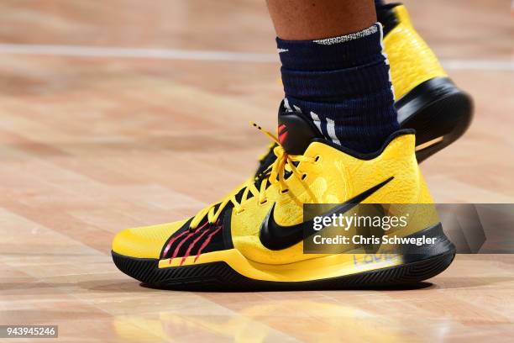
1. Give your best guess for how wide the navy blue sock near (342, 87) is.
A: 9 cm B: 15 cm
A
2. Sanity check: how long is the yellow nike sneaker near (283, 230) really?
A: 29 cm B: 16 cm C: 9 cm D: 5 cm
A
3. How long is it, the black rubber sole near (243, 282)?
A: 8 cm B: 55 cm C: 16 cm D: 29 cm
D
